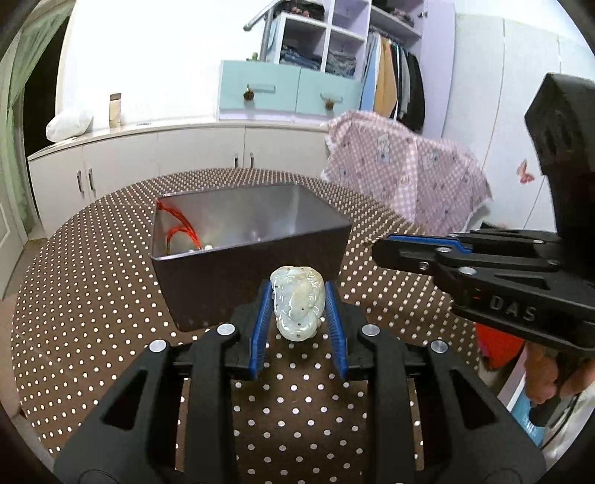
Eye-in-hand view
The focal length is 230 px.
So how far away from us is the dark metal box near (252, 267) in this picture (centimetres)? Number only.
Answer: 13.9
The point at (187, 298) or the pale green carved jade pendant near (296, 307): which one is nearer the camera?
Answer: pale green carved jade pendant near (296, 307)
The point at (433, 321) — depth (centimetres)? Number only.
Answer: 17.2
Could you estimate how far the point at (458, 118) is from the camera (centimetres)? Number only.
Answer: 104.2
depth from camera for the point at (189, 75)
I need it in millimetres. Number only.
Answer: 970
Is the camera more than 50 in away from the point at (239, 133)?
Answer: Nope.
